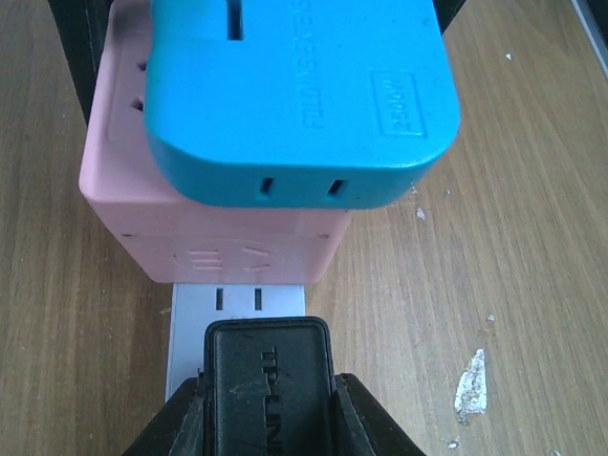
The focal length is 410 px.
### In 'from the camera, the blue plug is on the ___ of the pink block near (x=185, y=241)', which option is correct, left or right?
Right.

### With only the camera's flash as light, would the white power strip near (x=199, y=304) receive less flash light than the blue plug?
Yes.

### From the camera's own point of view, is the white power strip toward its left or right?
Left.

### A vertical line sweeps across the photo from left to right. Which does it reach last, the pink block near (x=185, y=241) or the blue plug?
The blue plug.

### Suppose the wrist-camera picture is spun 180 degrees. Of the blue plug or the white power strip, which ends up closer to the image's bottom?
The blue plug.

